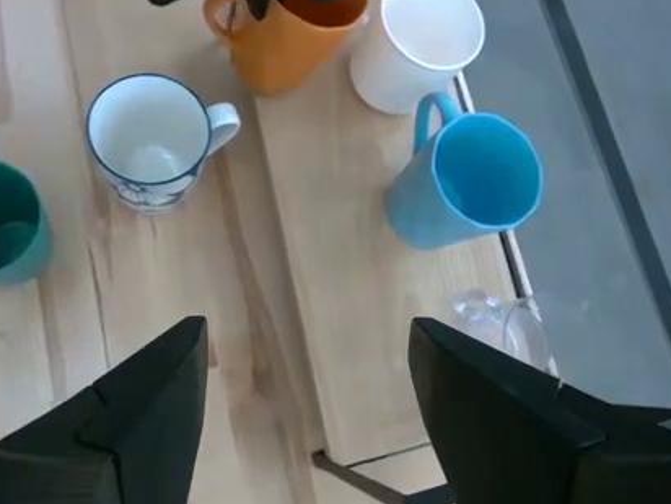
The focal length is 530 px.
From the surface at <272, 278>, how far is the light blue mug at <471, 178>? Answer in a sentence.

The segment joining the surface at <272, 278> and the light blue mug at <471, 178> has a length of 7.3 in.

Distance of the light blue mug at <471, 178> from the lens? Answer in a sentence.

Relative to the camera, the light blue mug at <471, 178> sits at a depth of 17.3 in.

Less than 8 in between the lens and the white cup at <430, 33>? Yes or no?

No

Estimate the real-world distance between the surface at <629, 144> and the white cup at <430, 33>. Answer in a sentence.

A string stretched from the surface at <629, 144> to the white cup at <430, 33> would measure 65.1 in.

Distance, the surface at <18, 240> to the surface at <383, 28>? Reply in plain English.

Straight-line distance, the surface at <18, 240> to the surface at <383, 28>: 13.1 in.

